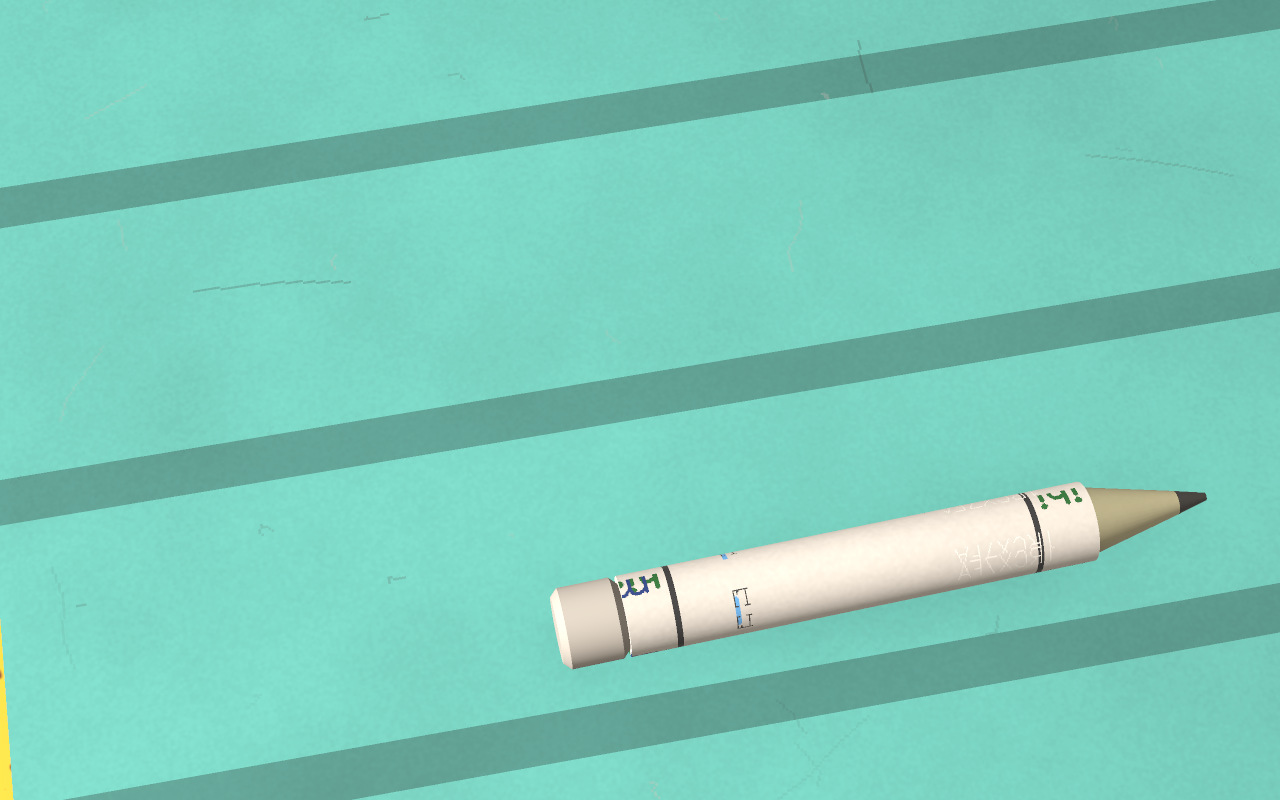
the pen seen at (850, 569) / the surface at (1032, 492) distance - 2.8cm
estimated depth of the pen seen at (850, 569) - 29.2cm
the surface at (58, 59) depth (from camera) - 33.6cm
